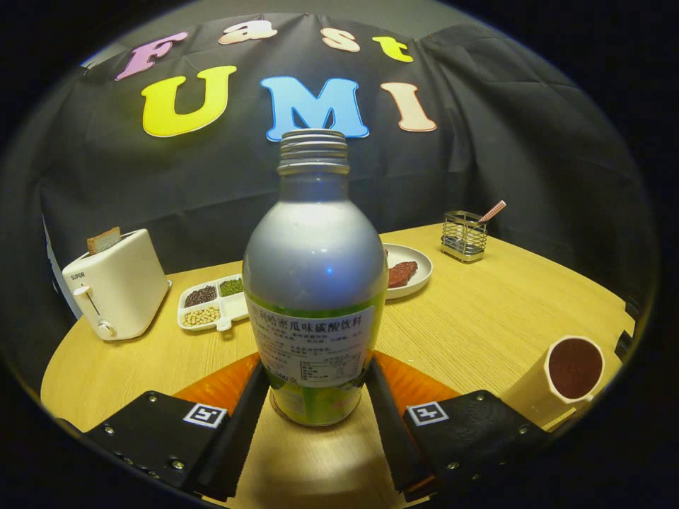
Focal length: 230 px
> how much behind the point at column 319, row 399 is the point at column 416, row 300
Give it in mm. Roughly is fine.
243 mm
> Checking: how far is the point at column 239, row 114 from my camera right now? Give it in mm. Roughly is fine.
509 mm
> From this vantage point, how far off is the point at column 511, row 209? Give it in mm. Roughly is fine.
684 mm
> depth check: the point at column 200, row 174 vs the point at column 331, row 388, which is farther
the point at column 200, row 174
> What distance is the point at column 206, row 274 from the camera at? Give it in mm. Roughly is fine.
481 mm
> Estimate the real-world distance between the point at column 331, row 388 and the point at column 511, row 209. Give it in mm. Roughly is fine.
922 mm
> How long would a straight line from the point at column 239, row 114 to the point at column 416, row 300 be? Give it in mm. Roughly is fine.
700 mm
